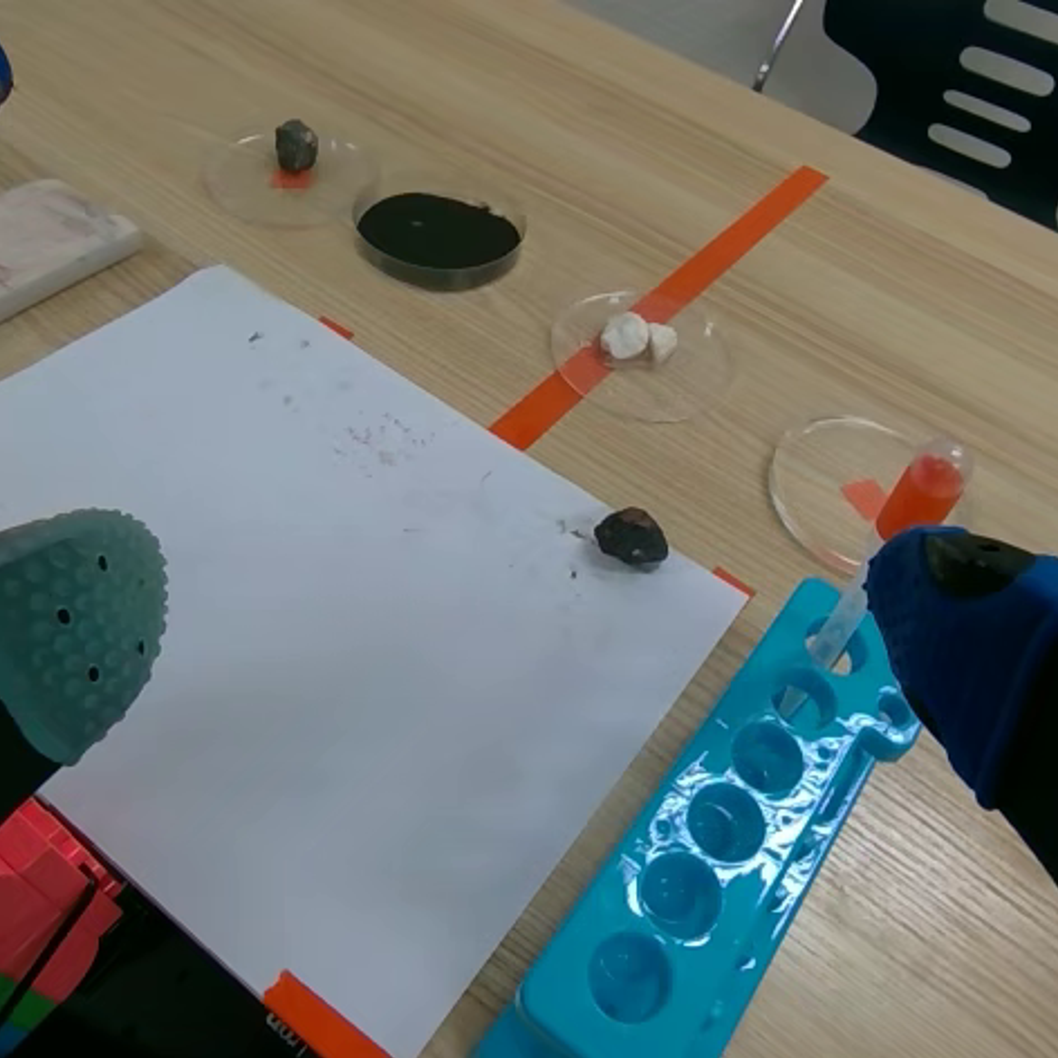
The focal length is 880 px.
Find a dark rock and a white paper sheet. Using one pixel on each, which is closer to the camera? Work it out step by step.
Dark rock: at (628, 536), depth ~ 33.8 cm
White paper sheet: at (411, 678), depth ~ 30.7 cm
Depths: 30.7 < 33.8
Closer: white paper sheet
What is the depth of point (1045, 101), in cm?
99.2
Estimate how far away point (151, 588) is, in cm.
10.4
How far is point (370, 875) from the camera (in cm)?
26.6
